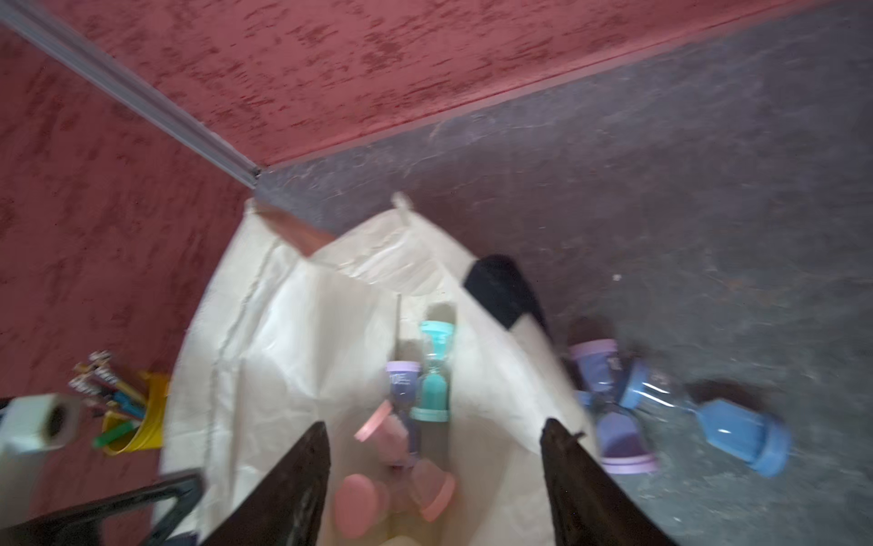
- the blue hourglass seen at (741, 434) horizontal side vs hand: right
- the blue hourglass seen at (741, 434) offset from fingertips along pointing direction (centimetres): 9.4
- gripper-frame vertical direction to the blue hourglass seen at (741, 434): down
